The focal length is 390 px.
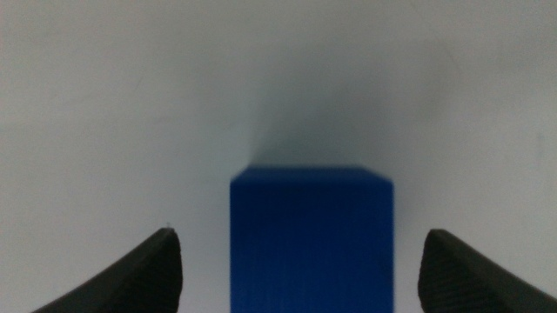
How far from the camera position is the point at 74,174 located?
0.545ft

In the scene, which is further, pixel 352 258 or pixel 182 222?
pixel 182 222

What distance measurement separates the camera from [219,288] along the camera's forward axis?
166 mm

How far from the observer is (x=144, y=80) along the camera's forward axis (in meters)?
0.16

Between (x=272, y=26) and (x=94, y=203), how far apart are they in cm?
10.5

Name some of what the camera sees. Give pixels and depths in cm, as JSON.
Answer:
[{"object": "blue cube", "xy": [311, 239], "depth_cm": 11.3}]

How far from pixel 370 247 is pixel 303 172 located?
1.75 inches

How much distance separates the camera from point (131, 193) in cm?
16.6

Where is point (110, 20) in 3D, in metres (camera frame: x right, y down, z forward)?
(-0.067, -0.057, 0.163)

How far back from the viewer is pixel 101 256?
0.548 feet

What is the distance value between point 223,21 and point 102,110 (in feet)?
0.20

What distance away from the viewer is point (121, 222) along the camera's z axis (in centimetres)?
16.7

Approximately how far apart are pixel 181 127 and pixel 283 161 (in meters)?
0.04

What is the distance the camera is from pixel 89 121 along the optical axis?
165 millimetres

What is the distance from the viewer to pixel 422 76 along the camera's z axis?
160 millimetres

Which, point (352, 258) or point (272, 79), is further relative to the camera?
point (272, 79)

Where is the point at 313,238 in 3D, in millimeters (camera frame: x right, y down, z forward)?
(12, 23, 113)
